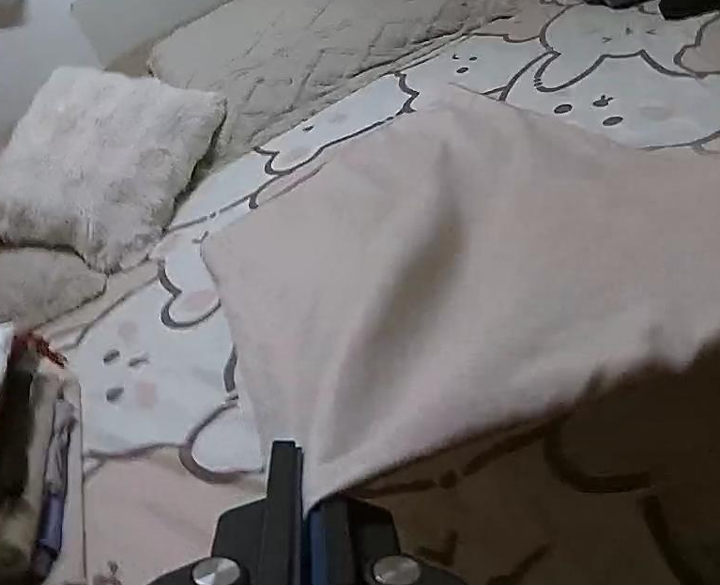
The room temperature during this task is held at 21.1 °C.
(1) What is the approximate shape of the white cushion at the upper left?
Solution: Roughly square
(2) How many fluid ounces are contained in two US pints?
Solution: 32 US fluid ounces
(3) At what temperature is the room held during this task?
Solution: The room is held at 21.1 °C.
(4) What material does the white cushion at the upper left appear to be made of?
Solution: Fluffy faux fur
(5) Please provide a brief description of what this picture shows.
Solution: A black gripper holds a pale pink cloth above a bed covered with a cartoon-patterned sheet, with cushions and a quilted cover nearby.
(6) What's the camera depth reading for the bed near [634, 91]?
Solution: 0.623 metres
